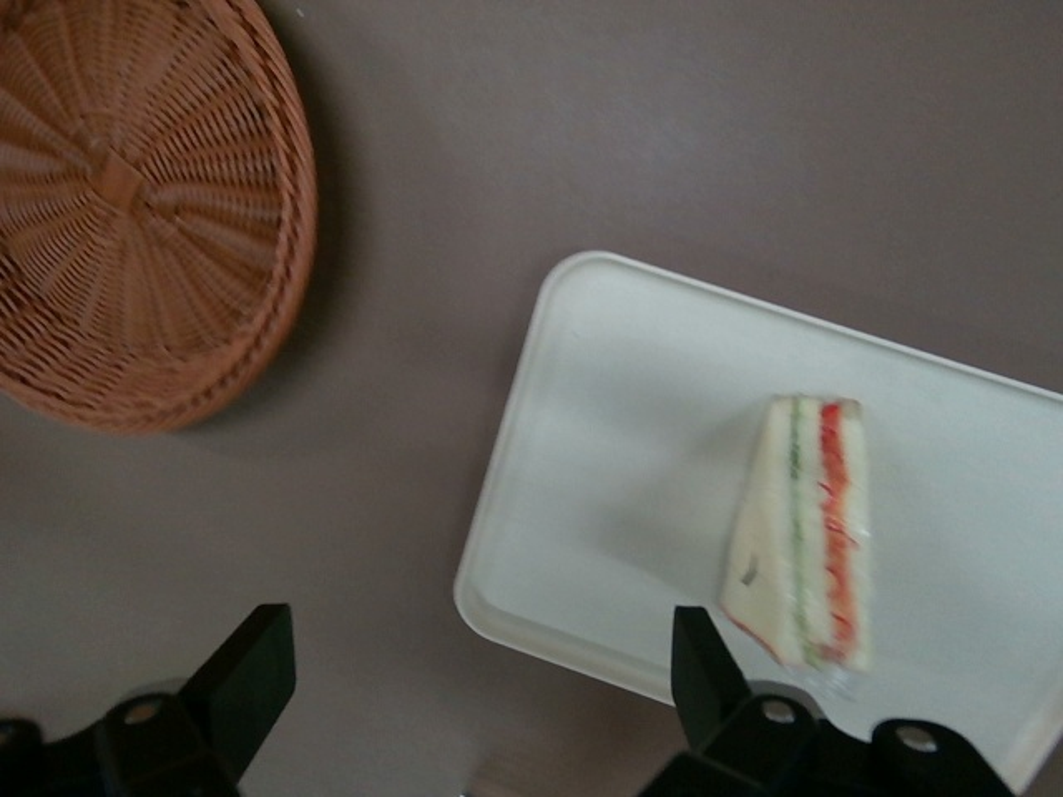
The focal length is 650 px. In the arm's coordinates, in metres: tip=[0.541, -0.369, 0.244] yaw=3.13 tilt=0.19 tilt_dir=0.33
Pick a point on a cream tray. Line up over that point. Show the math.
Cream tray: pixel (631, 465)
Where the gripper would land: (581, 405)
Offset right in the image ≈ 0.030 m
Offset up in the image ≈ -0.037 m
Image right, in the arm's axes = (cos(yaw), sin(yaw)) = (cos(3.13), sin(3.13)) = (-1.000, 0.012)
Image up, in the arm's axes = (-sin(yaw), cos(yaw)) = (-0.012, -1.000)
Move = offset right × image right + offset up × image up = 0.030 × (-1.000, 0.012) + (-0.037) × (-0.012, -1.000) = (-0.030, 0.037) m
Goal = tip + move = (0.541, -0.369) + (-0.030, 0.037) = (0.511, -0.332) m
Length of the move = √((-0.030)² + 0.037²) = 0.048 m
Lined up already (within 0.02 m)? 0.048 ≥ 0.02, so no
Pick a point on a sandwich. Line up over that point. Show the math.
Sandwich: pixel (806, 532)
Where the gripper would land: (581, 405)
Offset right in the image ≈ 0.120 m
Offset up in the image ≈ -0.047 m
Image right, in the arm's axes = (cos(yaw), sin(yaw)) = (cos(3.13), sin(3.13)) = (-1.000, 0.012)
Image up, in the arm's axes = (-sin(yaw), cos(yaw)) = (-0.012, -1.000)
Move = offset right × image right + offset up × image up = 0.120 × (-1.000, 0.012) + (-0.047) × (-0.012, -1.000) = (-0.119, 0.048) m
Goal = tip + move = (0.541, -0.369) + (-0.119, 0.048) = (0.422, -0.321) m
Length of the move = √((-0.119)² + 0.048²) = 0.128 m
Lined up already (within 0.02 m)? 0.128 ≥ 0.02, so no
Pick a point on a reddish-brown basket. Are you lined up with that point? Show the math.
Reddish-brown basket: pixel (133, 200)
Where the gripper would land: (581, 405)
Offset right in the image ≈ -0.277 m
Offset up in the image ≈ 0.125 m
Image right, in the arm's axes = (cos(yaw), sin(yaw)) = (cos(3.13), sin(3.13)) = (-1.000, 0.012)
Image up, in the arm's axes = (-sin(yaw), cos(yaw)) = (-0.012, -1.000)
Move = offset right × image right + offset up × image up = -0.277 × (-1.000, 0.012) + 0.125 × (-0.012, -1.000) = (0.276, -0.128) m
Goal = tip + move = (0.541, -0.369) + (0.276, -0.128) = (0.817, -0.497) m
Length of the move = √(0.276² + (-0.128)²) = 0.304 m
Lined up (within 0.02 m)? 0.304 ≥ 0.02, so no
